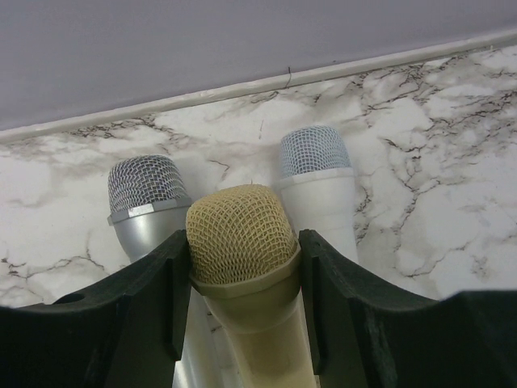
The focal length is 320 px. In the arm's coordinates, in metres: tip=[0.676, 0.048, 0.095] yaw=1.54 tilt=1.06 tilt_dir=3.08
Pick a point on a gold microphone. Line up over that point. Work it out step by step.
Gold microphone: pixel (242, 242)
Spot straight below the gripper: (247, 237)
Gap right in the picture ≈ -0.002 m
Gap up in the picture ≈ -0.004 m
Picture right, in the arm's axes = (cos(yaw), sin(yaw)) = (cos(1.54), sin(1.54)) = (0.031, 1.000)
Picture up, in the arm's axes = (-sin(yaw), cos(yaw)) = (-1.000, 0.031)
Move = gap right · picture right + gap up · picture up = -0.002 · (0.031, 1.000) + (-0.004) · (-1.000, 0.031) = (0.004, -0.002) m
Target = tip + move = (0.676, 0.048) + (0.004, -0.002) = (0.680, 0.046) m
Length of the move = √(0.004² + (-0.002)²) = 0.004 m
Already lined up (within 0.02 m)? 0.004 < 0.02, so yes
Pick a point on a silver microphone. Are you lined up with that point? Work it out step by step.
Silver microphone: pixel (145, 202)
Spot straight below the gripper: (247, 237)
Gap right in the picture ≈ -0.055 m
Gap up in the picture ≈ 0.020 m
Picture right, in the arm's axes = (cos(yaw), sin(yaw)) = (cos(1.54), sin(1.54)) = (0.031, 1.000)
Picture up, in the arm's axes = (-sin(yaw), cos(yaw)) = (-1.000, 0.031)
Move = gap right · picture right + gap up · picture up = -0.055 · (0.031, 1.000) + 0.020 · (-1.000, 0.031) = (-0.022, -0.054) m
Target = tip + move = (0.676, 0.048) + (-0.022, -0.054) = (0.654, -0.006) m
Length of the move = √((-0.022)² + (-0.054)²) = 0.058 m
Lined up (within 0.02 m)? 0.058 ≥ 0.02, so no
